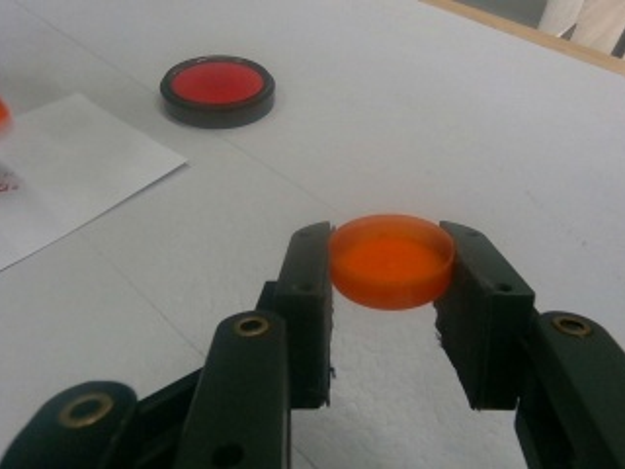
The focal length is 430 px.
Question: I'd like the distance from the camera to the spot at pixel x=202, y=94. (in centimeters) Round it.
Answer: 26 centimeters

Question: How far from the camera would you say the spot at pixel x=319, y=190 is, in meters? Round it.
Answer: 0.22 meters

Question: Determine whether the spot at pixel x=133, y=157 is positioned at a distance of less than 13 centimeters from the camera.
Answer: no

